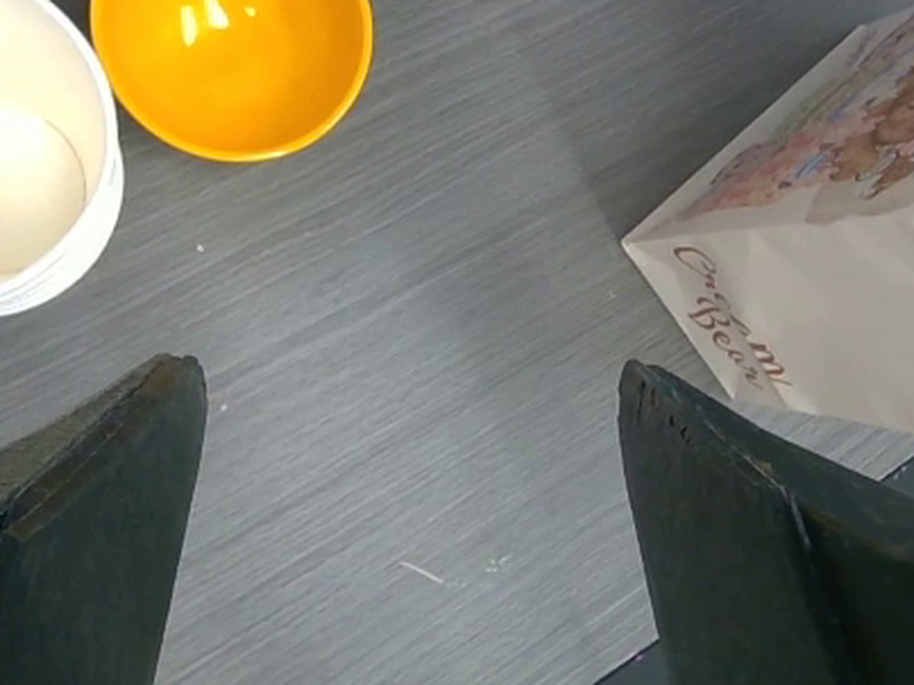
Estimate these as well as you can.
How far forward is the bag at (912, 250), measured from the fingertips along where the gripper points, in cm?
11.5 centimeters
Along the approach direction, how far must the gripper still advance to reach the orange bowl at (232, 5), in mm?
257 millimeters
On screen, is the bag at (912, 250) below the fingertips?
No
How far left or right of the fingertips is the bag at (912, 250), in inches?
Right 6.7 inches
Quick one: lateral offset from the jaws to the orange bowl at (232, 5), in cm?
Left 8.1 centimeters
